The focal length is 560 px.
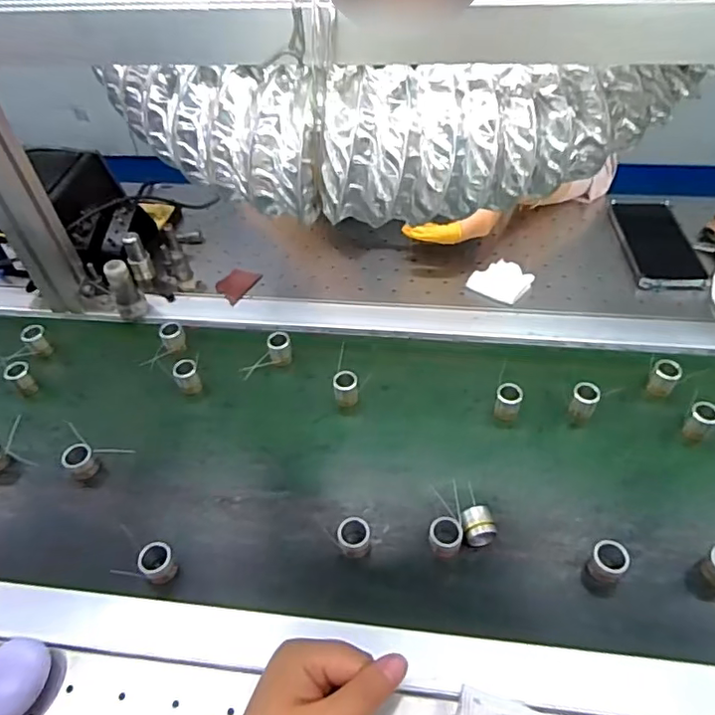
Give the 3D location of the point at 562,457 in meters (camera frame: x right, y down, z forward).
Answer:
(0.184, 0.090, 0.508)

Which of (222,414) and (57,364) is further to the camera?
(57,364)

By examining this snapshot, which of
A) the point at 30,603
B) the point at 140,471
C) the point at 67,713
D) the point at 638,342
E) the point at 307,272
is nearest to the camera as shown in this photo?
the point at 67,713

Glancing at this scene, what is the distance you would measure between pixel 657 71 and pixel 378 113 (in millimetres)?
136

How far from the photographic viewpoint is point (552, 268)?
67.4 centimetres

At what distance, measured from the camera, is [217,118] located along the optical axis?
275mm

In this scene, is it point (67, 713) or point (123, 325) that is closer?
point (67, 713)

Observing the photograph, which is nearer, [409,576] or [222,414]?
[409,576]

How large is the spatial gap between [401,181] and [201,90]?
0.364 feet

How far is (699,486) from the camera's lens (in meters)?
0.491

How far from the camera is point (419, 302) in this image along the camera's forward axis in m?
0.644

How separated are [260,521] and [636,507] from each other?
12.50 inches

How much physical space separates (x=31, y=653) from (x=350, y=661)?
0.784 feet

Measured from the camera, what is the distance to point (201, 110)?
11.16 inches

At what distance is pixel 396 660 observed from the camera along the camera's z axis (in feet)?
1.081

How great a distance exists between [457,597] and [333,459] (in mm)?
160

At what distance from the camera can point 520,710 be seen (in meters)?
0.372

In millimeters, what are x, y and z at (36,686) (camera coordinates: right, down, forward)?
(-223, 228, 394)

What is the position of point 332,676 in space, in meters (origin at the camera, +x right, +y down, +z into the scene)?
(-0.014, 0.184, 0.328)

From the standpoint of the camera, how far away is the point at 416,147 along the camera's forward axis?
0.893ft

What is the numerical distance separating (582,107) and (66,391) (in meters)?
0.545

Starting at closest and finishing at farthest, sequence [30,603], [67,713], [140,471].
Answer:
[67,713] < [30,603] < [140,471]

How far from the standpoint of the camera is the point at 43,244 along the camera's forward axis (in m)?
0.581
